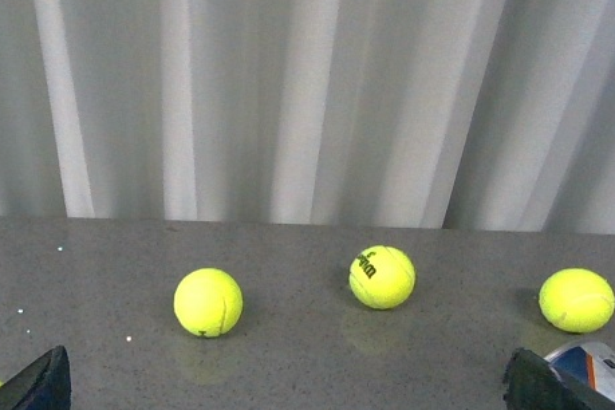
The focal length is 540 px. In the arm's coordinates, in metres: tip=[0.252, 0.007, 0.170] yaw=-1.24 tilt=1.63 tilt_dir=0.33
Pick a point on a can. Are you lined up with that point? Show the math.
Can: at (611, 378)
Where the gripper would land if lowered straight down: below the picture
Offset right in the picture: about 0.286 m
Offset up in the picture: about 0.241 m
Picture right, in the arm's axes = (cos(yaw), sin(yaw)) = (cos(-1.24), sin(-1.24)) = (0.325, -0.946)
Picture up, in the arm's axes = (-sin(yaw), cos(yaw)) = (0.946, 0.325)
Move = offset right * picture right + offset up * picture up = 0.286 * (0.325, -0.946) + 0.241 * (0.946, 0.325) = (0.321, -0.192) m
Target = tip + move = (0.252, 0.007) + (0.321, -0.192) = (0.573, -0.185) m
Distance to move = sqrt(0.321^2 + (-0.192)^2) = 0.374 m
Lined up (within 0.02 m)? 0.374 >= 0.02, so no
